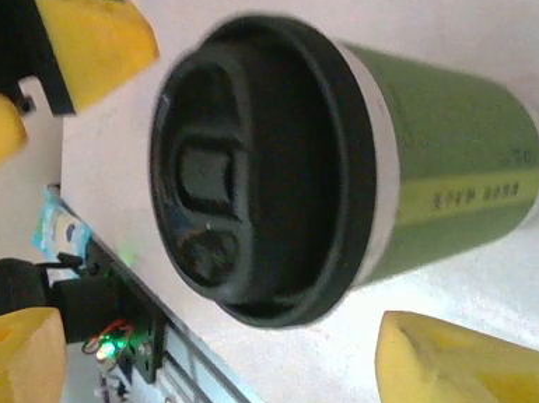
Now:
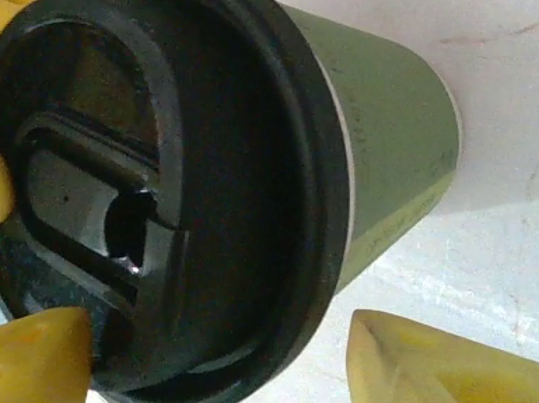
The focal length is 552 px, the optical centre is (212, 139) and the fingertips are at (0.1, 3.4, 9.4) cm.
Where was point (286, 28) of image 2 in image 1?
[329, 52]
